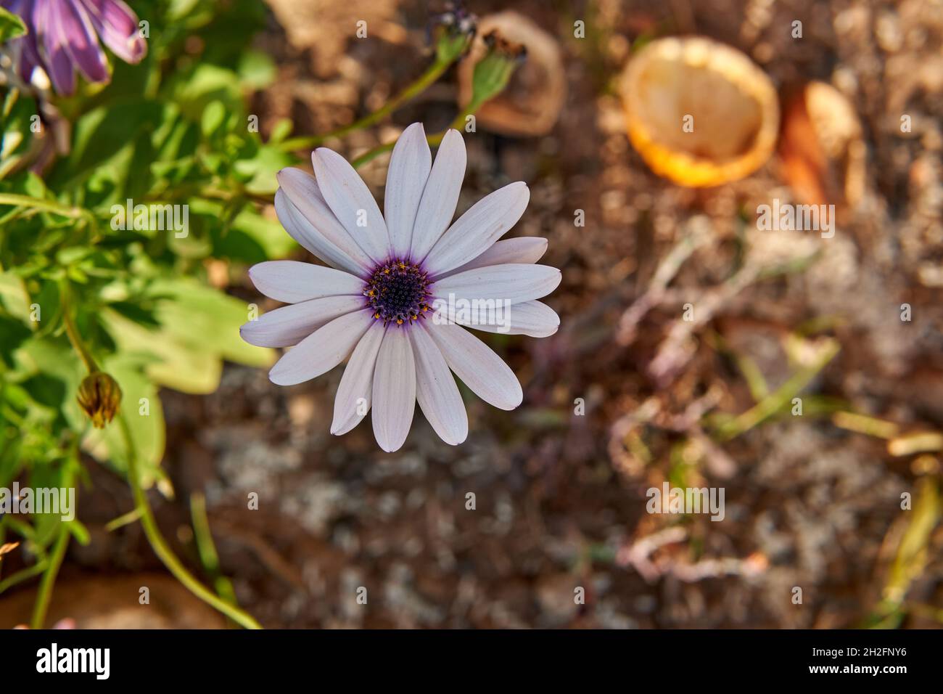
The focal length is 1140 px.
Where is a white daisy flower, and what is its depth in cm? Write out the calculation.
Pixel: (402, 290)
Edge pixels: (326, 148), (467, 434)
Span in pixels = √((467 - 326)² + (434 - 148)²) = 319 px
Real span ≈ 6.3 cm
Depth = focal length · real span / span in pixels = 1140 · 6.3 / 319 = 22.5 cm
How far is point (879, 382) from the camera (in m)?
0.379
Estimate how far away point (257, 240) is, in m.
0.286
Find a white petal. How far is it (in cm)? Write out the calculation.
Pixel: (405, 186)
Edge pixels: (395, 255), (415, 123)
Span in pixels = √((415 - 395)² + (255 - 123)²) = 134 px
Real span ≈ 2.6 cm
Depth = focal length · real span / span in pixels = 1140 · 2.6 / 134 = 22.1 cm
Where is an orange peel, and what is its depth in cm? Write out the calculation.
Pixel: (698, 110)
Edge pixels: (628, 63), (769, 156)
Span in pixels = √((769 - 628)² + (156 - 63)²) = 169 px
Real span ≈ 5.5 cm
Depth = focal length · real span / span in pixels = 1140 · 5.5 / 169 = 37.1 cm
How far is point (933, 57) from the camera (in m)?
0.386
